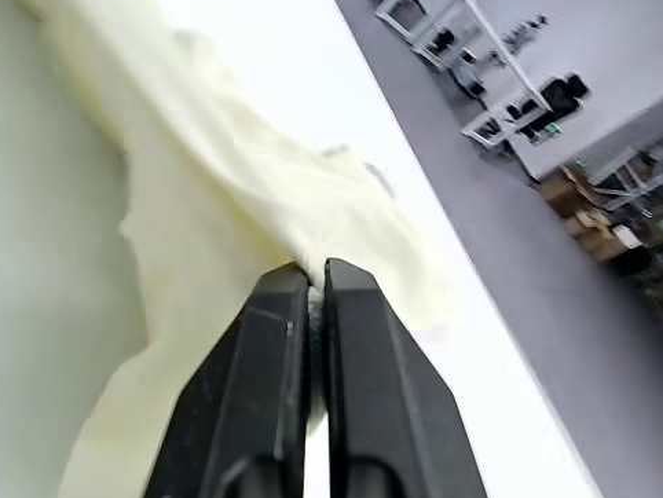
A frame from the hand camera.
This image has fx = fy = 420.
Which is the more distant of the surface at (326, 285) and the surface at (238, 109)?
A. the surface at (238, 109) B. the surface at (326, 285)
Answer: A
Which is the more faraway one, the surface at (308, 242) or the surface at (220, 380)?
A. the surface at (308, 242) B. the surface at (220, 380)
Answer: A
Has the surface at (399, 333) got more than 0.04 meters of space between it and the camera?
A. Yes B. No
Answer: A
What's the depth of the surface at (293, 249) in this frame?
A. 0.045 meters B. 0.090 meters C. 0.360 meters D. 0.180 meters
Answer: B
